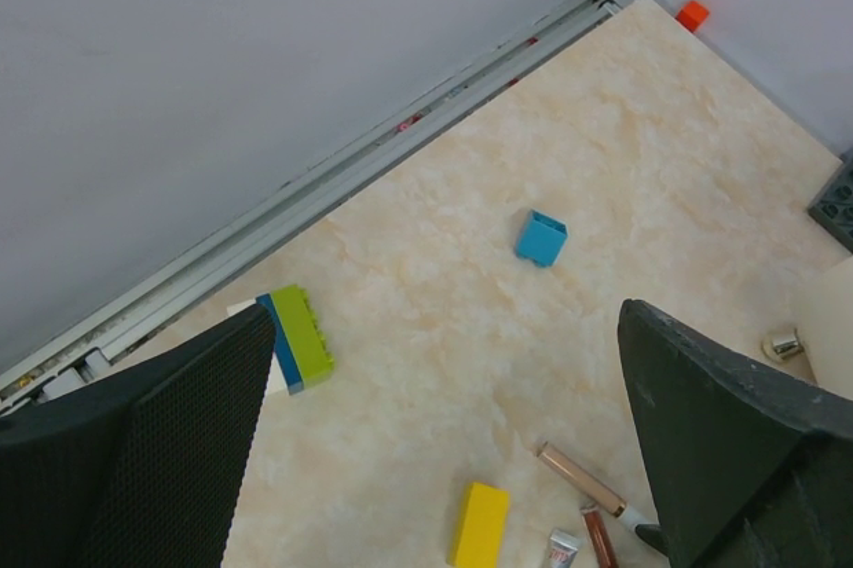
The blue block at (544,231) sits 45.7 cm from the camera.
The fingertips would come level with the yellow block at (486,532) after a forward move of 1.5 cm.
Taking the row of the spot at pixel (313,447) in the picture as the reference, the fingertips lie above it.
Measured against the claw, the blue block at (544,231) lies right.
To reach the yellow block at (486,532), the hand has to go right.
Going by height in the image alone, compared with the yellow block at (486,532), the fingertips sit higher.
